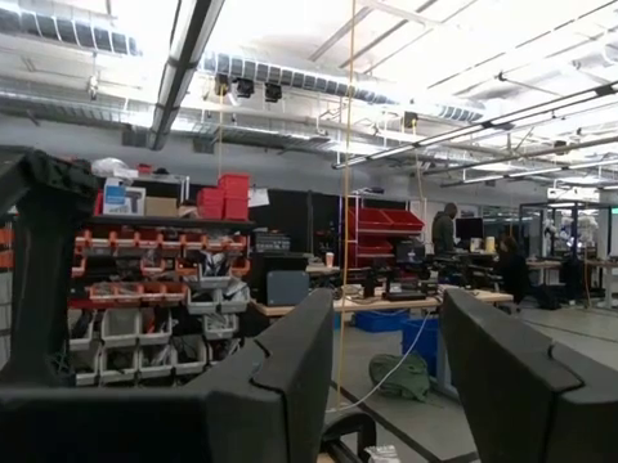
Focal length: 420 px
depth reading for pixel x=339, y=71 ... 14 feet
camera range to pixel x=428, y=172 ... 19 feet
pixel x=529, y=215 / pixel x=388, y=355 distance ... 12 feet
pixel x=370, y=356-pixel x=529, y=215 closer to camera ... pixel x=370, y=356
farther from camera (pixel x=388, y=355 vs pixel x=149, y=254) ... pixel x=388, y=355
